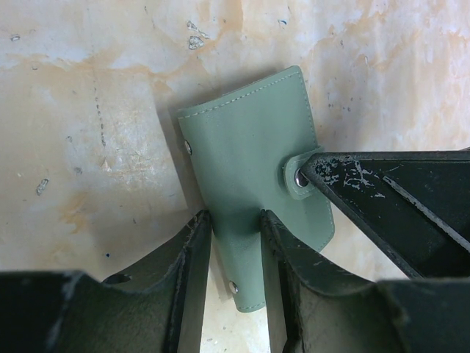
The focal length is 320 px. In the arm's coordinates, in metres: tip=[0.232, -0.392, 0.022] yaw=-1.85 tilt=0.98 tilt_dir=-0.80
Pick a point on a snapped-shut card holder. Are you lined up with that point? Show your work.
Snapped-shut card holder: at (247, 140)
Going straight down, the gripper lands at: (233, 217)
Gap right in the image ≈ 0.002 m
Gap up in the image ≈ 0.036 m
Image right, in the arm's axes = (cos(yaw), sin(yaw)) = (cos(-1.85), sin(-1.85)) = (-0.276, -0.961)
Image up, in the arm's axes = (-sin(yaw), cos(yaw)) = (0.961, -0.276)
Move = gap right × image right + gap up × image up = 0.002 × (-0.276, -0.961) + 0.036 × (0.961, -0.276) = (0.034, -0.012) m
Target = tip + move = (0.232, -0.392) + (0.034, -0.012) = (0.266, -0.404) m
Length of the move = √(0.034² + (-0.012)²) = 0.036 m
Lined up (within 0.02 m)? 0.036 ≥ 0.02, so no
